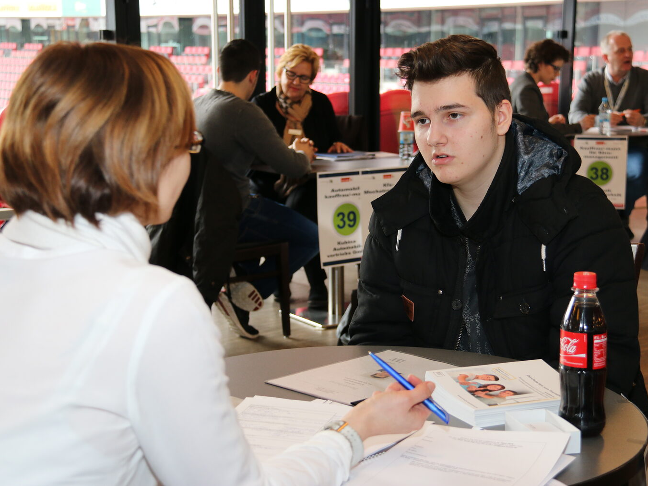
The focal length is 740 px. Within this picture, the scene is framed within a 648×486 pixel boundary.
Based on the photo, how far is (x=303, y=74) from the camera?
15.2 ft

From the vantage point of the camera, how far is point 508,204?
1.73 meters

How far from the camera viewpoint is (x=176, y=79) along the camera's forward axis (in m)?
0.91

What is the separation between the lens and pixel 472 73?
178cm

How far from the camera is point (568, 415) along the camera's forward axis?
116 centimetres

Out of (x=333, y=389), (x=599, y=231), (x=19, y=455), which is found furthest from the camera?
(x=599, y=231)

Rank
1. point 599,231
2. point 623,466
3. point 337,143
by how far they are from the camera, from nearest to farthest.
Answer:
point 623,466, point 599,231, point 337,143

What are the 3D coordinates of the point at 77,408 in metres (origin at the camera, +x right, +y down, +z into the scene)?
(-0.26, 0.18, 0.79)

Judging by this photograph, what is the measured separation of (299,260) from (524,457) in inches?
125

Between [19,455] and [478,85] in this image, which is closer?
[19,455]

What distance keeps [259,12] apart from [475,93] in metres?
3.97

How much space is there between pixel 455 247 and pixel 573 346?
2.00 feet

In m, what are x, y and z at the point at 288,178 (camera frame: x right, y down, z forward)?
(-0.22, -0.39, 4.53)

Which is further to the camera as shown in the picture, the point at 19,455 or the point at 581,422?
the point at 581,422

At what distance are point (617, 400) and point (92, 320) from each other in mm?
940

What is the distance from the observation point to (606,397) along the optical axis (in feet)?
4.32

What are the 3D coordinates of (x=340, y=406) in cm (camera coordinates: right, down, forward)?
(3, 28, 126)

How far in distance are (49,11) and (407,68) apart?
3401mm

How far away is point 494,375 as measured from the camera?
1.29 metres

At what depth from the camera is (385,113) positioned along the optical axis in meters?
6.49

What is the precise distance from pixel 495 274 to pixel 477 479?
76cm

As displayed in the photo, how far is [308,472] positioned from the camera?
0.94 m
